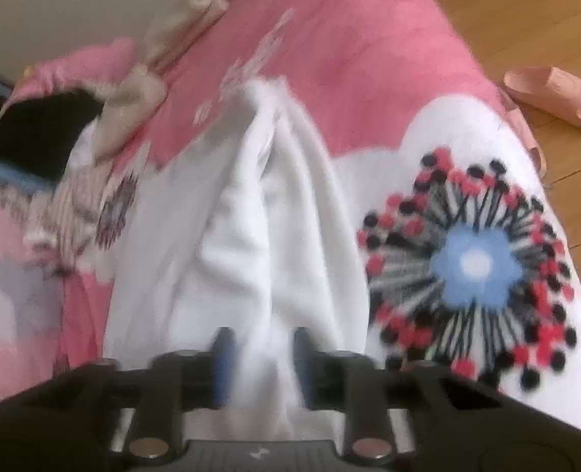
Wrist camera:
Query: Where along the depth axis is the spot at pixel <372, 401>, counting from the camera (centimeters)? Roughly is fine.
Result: It's roughly 7 cm from the lens.
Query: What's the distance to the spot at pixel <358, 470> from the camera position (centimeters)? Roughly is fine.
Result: I'd estimate 5 cm.
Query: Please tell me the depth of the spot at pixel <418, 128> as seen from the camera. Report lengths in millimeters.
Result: 218 mm, roughly.
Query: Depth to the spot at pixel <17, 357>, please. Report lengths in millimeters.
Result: 436 mm from the camera.
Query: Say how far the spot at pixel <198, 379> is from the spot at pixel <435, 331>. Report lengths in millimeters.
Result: About 122 mm, straight-line.
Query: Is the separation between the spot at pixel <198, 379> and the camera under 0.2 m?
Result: Yep.
